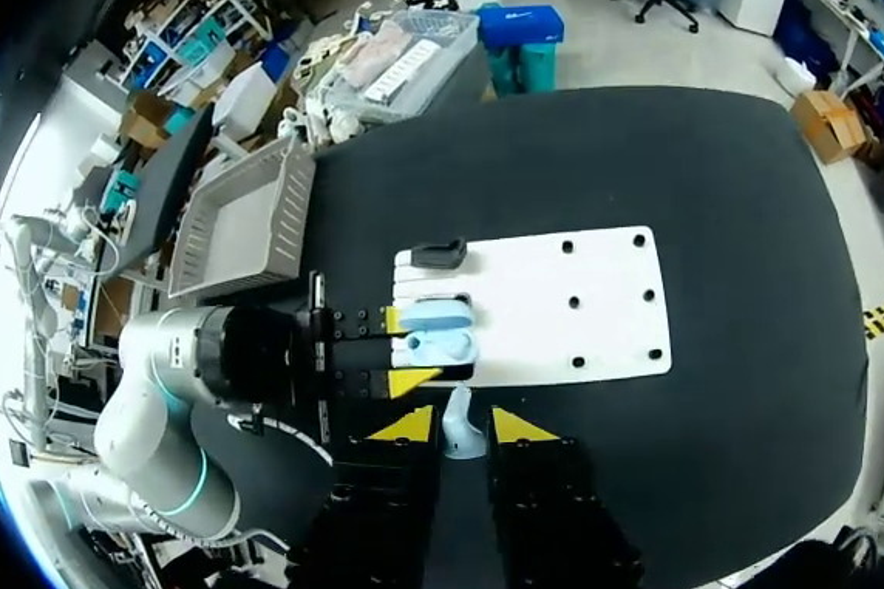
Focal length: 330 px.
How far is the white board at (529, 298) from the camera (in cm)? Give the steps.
True size ~ 15.7 cm
Edge pixels: (523, 236), (538, 384)
Size in the image = sqrt((538 - 523)**2 + (384 - 236)**2) = 149 px
Distance from the camera = focal length * true size / size in the image = 330 * 15.7 / 149 = 34.8 cm
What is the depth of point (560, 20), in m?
0.917
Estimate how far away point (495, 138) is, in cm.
40.9
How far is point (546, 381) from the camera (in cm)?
30.5
